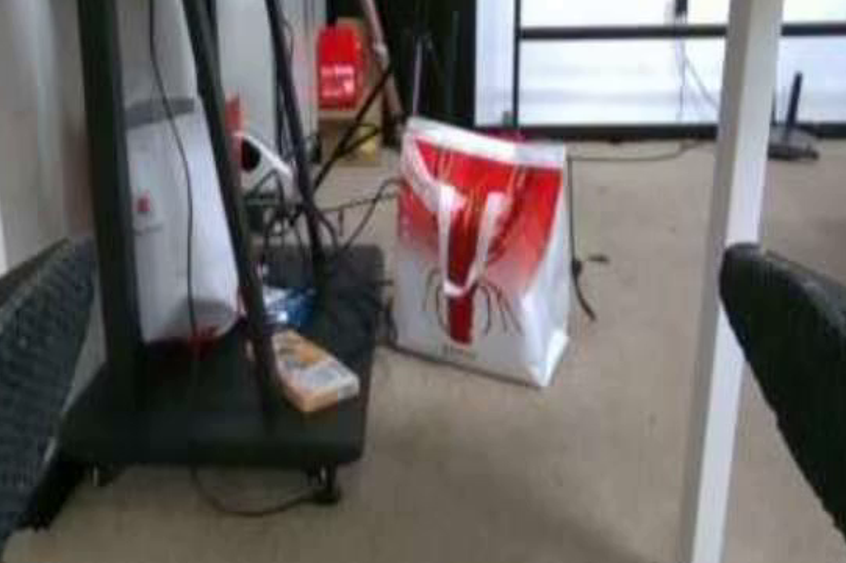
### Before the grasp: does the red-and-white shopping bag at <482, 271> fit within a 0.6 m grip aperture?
Yes.

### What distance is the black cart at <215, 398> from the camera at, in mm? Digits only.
1110

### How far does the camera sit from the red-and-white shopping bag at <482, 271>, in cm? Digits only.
126.9

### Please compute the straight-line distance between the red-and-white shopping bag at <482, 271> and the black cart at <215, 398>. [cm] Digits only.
46.6

